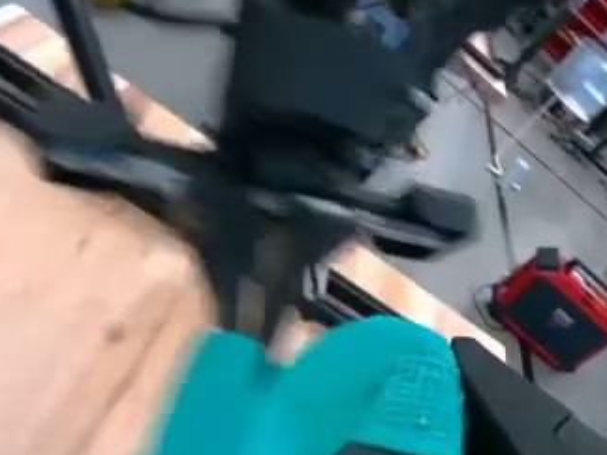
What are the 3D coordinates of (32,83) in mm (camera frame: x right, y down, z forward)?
(-259, -138, 637)

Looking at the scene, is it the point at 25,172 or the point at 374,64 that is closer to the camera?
the point at 374,64

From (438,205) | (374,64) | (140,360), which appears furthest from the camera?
(140,360)

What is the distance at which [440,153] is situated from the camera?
356.7 cm

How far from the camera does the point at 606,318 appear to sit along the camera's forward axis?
8.178 feet

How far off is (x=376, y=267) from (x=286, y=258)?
0.56 m

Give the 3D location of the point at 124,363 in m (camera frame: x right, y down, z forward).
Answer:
(-0.138, 0.108, 0.495)

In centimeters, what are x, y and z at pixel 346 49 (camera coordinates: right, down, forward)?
(1.7, -6.7, 23.5)

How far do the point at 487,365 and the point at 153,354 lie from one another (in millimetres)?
462

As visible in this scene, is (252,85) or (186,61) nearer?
(252,85)

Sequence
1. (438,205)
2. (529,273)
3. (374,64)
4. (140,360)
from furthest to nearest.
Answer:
(529,273)
(140,360)
(438,205)
(374,64)

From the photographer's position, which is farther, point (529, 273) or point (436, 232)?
point (529, 273)

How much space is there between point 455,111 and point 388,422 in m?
4.39

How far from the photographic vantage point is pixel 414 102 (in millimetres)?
237

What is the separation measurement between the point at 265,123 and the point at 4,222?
35.5 cm

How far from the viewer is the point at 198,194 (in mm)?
263

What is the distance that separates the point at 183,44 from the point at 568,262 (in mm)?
1913

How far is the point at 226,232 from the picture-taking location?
0.853 ft

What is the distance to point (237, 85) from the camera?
252 mm

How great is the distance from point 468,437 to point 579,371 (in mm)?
3181

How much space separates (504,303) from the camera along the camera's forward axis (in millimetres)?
2569

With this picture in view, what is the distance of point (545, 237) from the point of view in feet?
12.03

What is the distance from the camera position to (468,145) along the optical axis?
155.66 inches
